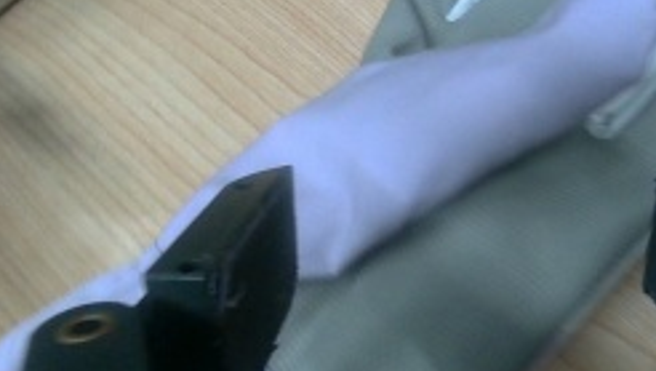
Please report the distance between the lens and the spot at pixel <446, 246>. (in inches) Answer in JSON.
Answer: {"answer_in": 5.4}
Find which of the spot at pixel <366, 76> and the spot at pixel <233, 65> lies farther from the camera. Answer in JSON.
Answer: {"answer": "spot at pixel <233, 65>"}
I'm trying to figure out if the spot at pixel <617, 356> or the spot at pixel <121, 68> is closer to the camera. Which? Answer in JSON.
Answer: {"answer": "spot at pixel <617, 356>"}
Where along the depth axis is the lavender glove seen at <492, 252>, counting from the camera, in inches? Answer in JSON.
Answer: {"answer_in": 5.3}
What's the depth of the spot at pixel <566, 145> in this frame, in inches? Answer in JSON.
Answer: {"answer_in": 5.6}
Report the depth value at the spot at pixel <652, 108>. (in inches) Answer in JSON.
Answer: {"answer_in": 5.5}
Estimate, in the real 3D scene, the distance from the lavender glove seen at <492, 252> to the spot at pixel <652, 108>. (in inches) Answer in JSON.
Answer: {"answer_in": 2.3}
